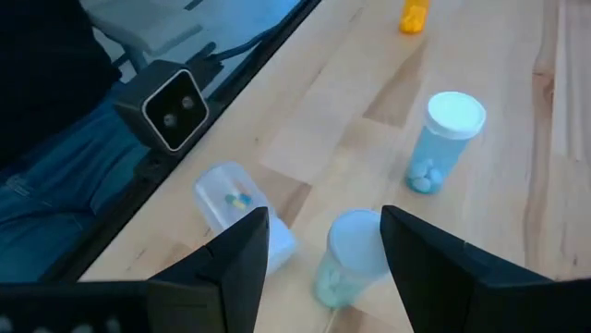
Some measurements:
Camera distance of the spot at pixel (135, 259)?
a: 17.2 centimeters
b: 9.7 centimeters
a
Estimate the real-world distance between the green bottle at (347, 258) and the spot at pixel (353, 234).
0.9 centimeters
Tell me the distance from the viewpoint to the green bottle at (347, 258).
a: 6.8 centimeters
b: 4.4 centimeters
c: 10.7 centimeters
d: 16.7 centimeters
c
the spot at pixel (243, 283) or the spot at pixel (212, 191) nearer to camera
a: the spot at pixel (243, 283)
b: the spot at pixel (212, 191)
a
